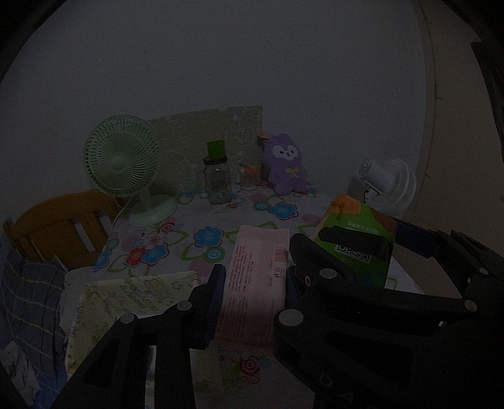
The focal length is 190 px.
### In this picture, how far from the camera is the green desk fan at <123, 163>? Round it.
14 in

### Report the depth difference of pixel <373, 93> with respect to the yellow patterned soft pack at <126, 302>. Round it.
15 in

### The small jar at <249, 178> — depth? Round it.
25 in

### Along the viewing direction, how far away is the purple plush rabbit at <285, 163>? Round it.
24 in

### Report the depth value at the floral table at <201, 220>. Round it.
20 in

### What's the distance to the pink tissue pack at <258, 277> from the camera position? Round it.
5 in

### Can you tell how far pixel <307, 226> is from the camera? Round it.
19 in

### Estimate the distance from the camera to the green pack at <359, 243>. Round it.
4 in

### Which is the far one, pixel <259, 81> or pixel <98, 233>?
pixel <98, 233>

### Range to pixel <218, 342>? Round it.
4 in

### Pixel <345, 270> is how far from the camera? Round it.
3 in

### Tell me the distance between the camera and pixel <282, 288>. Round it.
4 in

